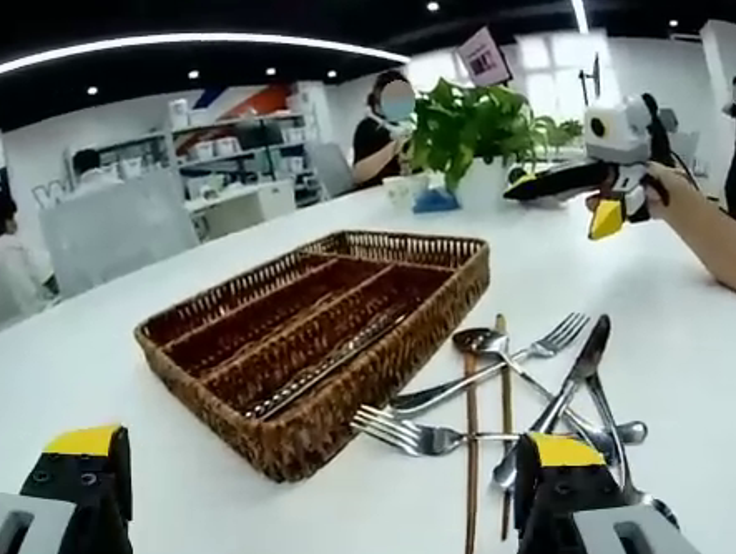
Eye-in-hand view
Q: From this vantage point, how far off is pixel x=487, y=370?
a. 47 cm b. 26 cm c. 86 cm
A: b
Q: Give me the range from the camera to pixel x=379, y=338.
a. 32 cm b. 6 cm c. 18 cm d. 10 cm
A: a
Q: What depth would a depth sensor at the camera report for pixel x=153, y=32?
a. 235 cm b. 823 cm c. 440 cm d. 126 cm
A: a
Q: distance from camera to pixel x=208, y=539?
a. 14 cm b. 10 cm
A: a
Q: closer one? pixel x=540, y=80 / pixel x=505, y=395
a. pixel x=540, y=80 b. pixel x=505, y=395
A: b
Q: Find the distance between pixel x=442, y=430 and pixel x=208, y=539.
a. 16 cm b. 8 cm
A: a
